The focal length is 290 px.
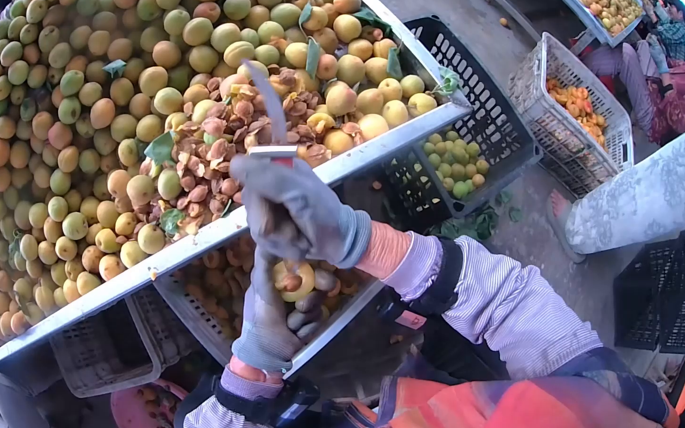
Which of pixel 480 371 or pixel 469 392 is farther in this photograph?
pixel 480 371

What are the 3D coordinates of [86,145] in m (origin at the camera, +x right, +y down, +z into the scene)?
(-0.385, -0.100, 0.303)

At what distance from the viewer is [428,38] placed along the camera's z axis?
2.292ft

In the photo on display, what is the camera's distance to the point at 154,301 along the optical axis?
1.877 ft

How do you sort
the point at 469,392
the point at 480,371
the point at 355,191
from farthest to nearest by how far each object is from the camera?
the point at 355,191
the point at 480,371
the point at 469,392

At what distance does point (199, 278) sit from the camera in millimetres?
546

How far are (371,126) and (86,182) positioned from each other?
1.482ft

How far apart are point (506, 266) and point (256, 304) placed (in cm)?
24.3

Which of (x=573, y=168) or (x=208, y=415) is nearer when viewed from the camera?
(x=208, y=415)

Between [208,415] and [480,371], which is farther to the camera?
[480,371]

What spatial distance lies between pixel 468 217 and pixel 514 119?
33.6 centimetres

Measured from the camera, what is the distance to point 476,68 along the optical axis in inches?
24.92

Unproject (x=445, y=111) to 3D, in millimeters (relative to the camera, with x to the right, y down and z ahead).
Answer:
(144, -138, 364)

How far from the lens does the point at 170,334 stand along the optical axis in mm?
548

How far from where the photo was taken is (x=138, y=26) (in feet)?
0.991

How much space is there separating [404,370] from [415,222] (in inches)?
17.30

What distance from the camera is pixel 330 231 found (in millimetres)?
233

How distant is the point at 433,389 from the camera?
13.00 inches

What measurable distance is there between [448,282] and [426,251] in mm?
37

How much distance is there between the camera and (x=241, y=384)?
0.236 metres

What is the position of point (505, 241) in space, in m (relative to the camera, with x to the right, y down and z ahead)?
(0.551, 0.097, 0.864)

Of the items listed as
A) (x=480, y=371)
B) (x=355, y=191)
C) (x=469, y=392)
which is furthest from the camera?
(x=355, y=191)

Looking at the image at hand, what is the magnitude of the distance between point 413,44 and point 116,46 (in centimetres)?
44.9
